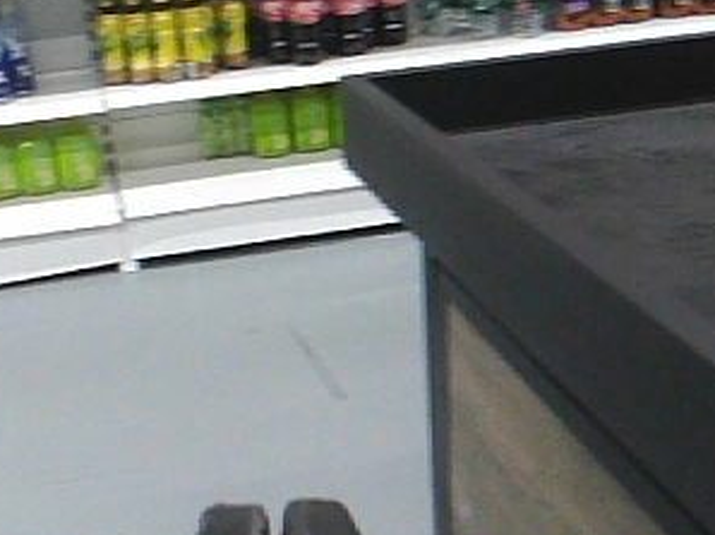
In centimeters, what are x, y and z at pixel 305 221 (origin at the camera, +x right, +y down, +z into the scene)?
(-13.2, -11.3, 297.2)

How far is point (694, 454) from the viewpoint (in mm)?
662

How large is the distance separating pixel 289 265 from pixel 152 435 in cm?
84.2

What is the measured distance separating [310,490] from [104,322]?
874mm

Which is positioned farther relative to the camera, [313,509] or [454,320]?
[454,320]

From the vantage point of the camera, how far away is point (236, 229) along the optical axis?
2929 millimetres

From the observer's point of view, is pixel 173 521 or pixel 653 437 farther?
pixel 173 521

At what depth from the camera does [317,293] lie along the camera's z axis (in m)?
2.698

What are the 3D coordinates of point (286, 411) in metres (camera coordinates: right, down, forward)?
(-0.132, 0.266, 2.171)

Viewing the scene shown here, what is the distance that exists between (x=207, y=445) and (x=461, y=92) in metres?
0.990

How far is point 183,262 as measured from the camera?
2.921 m

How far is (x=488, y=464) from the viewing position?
1.233 meters

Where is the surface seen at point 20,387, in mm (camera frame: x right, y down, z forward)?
(-672, 240, 2320)

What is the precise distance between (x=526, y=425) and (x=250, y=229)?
189.5 centimetres

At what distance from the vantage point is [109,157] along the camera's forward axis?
3.155 metres

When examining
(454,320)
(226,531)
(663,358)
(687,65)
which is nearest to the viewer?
(226,531)

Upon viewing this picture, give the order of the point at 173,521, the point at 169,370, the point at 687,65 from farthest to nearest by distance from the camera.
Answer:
the point at 169,370
the point at 173,521
the point at 687,65

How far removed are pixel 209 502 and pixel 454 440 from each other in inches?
27.11

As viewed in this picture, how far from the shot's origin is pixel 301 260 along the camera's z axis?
2895mm

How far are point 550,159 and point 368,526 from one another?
0.814 m

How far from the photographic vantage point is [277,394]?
223.4cm

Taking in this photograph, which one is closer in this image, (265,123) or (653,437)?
(653,437)

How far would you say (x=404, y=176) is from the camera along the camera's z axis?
1.111 metres
